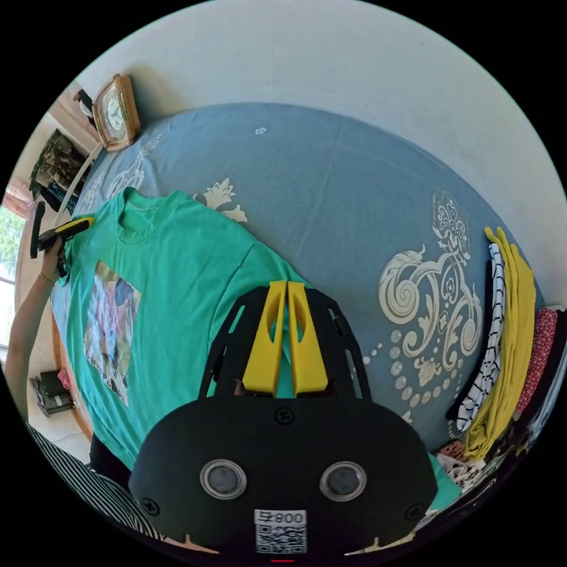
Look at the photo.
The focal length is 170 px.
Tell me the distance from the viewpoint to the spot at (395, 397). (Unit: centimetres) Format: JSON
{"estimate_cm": 17.5}
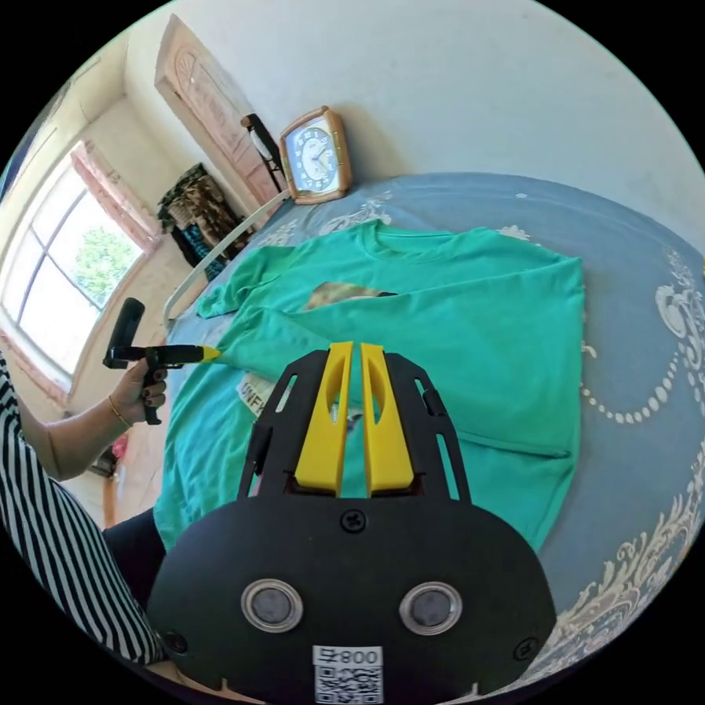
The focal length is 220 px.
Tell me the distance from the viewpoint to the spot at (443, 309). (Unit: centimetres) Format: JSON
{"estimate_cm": 26.8}
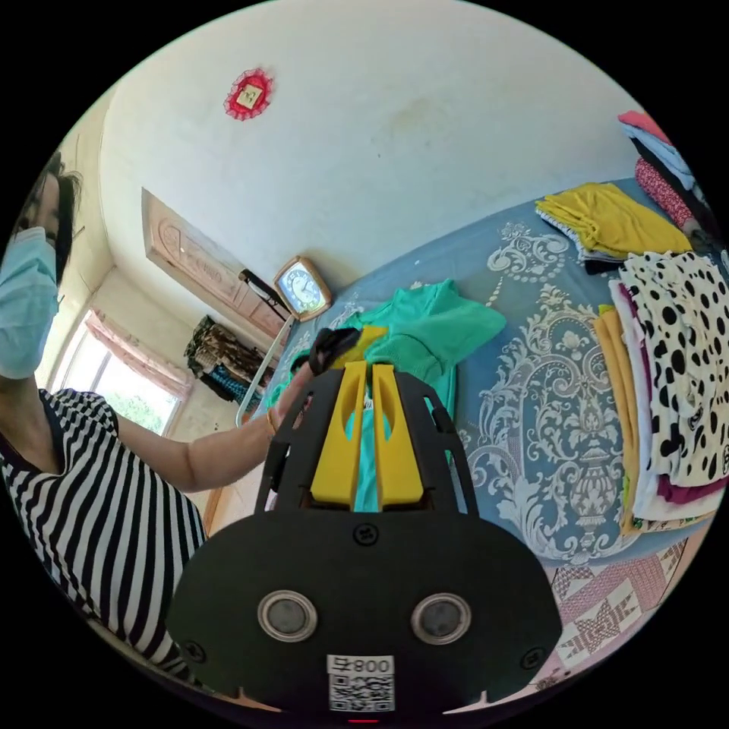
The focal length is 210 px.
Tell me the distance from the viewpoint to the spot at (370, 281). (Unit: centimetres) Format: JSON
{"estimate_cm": 106.0}
